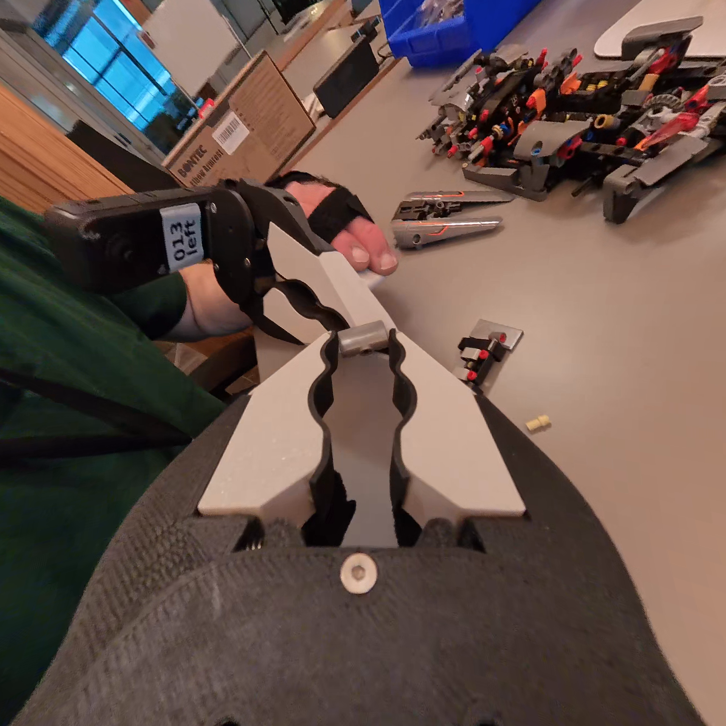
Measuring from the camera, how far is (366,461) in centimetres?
22.5

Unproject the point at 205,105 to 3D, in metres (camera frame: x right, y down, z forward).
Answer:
(-0.318, -0.519, 0.614)

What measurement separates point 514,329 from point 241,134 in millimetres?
667

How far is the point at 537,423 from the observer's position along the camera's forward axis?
0.171 metres

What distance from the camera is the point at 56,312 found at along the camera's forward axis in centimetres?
24.2

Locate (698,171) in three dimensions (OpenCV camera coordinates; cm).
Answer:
(21.1, -12.0, 19.1)

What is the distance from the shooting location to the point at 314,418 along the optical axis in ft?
0.277

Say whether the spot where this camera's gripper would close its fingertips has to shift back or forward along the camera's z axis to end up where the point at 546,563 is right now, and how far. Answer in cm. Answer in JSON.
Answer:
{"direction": "back", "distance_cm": 9.8}

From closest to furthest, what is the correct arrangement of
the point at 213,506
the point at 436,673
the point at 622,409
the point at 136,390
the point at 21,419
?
1. the point at 436,673
2. the point at 213,506
3. the point at 622,409
4. the point at 21,419
5. the point at 136,390

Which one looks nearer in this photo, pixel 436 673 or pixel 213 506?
pixel 436 673

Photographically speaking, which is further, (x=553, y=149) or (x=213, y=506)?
(x=553, y=149)

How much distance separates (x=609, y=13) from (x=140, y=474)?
0.621 meters

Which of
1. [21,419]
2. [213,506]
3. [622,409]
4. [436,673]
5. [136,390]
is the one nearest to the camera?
[436,673]

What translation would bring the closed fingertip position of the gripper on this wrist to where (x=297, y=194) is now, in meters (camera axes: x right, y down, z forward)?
(-0.045, -0.099, 0.054)

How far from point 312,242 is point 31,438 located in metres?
0.226

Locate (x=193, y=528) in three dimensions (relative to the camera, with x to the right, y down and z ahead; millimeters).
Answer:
(-33, 32, 59)

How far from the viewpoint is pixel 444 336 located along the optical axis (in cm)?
23.9

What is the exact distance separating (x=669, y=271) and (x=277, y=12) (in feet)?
23.438

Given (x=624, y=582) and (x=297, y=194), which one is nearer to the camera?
(x=624, y=582)

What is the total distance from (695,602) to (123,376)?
0.379 metres

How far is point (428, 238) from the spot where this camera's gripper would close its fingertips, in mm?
180

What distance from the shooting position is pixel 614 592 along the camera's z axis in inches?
2.01

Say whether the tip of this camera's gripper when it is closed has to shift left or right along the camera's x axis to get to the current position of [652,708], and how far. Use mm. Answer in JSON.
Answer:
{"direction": "right", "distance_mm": 35}

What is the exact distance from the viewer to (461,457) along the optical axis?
7.4 cm

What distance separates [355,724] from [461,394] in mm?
73

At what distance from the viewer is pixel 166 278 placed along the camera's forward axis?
38.7cm

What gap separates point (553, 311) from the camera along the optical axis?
20.0 cm
